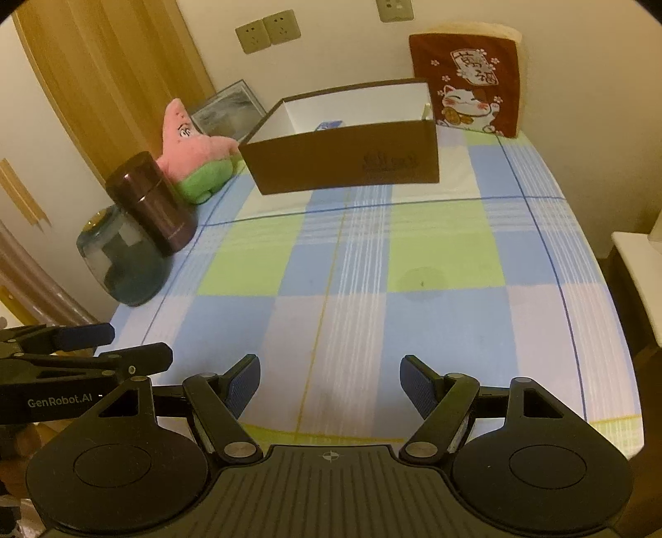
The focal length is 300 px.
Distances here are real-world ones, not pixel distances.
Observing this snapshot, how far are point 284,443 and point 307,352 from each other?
0.108m

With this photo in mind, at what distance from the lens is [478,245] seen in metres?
0.381

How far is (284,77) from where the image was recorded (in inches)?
28.41

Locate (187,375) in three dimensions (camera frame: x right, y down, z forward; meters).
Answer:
(-0.189, 0.118, 0.367)

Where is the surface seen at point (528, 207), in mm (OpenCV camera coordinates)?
(308, -123, 399)

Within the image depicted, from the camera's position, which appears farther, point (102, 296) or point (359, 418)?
point (102, 296)

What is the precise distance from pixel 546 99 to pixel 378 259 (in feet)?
2.495

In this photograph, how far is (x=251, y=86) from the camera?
74.9 centimetres

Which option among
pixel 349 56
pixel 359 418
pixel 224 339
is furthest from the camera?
pixel 349 56

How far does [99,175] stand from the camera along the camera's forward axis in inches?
17.48

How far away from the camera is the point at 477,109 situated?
1.684 feet

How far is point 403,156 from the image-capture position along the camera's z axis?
0.454 m

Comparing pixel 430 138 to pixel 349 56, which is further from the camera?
pixel 349 56

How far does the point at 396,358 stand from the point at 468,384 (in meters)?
0.236

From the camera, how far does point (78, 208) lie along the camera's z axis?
68.6 centimetres

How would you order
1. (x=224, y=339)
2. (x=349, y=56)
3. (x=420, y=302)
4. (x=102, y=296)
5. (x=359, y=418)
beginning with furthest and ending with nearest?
(x=102, y=296)
(x=349, y=56)
(x=224, y=339)
(x=420, y=302)
(x=359, y=418)

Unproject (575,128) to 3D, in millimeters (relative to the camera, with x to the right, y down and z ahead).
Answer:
(747, -480, 627)

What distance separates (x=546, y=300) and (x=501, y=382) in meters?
0.122

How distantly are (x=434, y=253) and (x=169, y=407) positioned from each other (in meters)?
0.371

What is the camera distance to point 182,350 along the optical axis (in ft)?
1.302

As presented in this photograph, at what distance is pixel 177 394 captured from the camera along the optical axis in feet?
0.276

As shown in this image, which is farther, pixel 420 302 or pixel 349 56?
pixel 349 56

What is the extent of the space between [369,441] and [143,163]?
54.0cm
